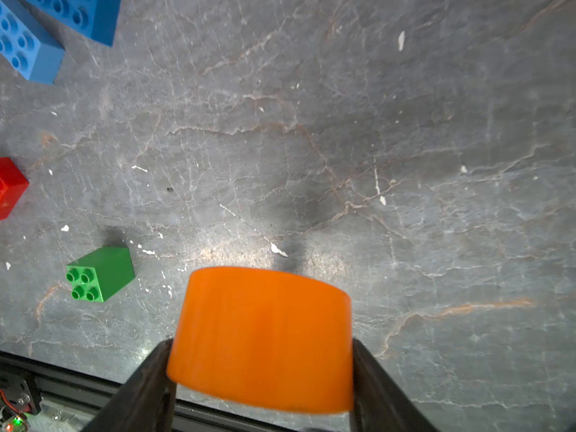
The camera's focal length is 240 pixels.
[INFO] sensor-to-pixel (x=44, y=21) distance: 169 mm
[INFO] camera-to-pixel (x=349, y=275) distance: 196 mm
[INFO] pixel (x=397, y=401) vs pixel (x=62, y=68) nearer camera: pixel (x=397, y=401)
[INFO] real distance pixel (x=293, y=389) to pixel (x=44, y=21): 289 mm
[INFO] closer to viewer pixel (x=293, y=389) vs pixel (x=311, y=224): pixel (x=293, y=389)
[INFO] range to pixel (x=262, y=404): 59 mm
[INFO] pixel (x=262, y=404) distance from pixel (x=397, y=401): 36 mm
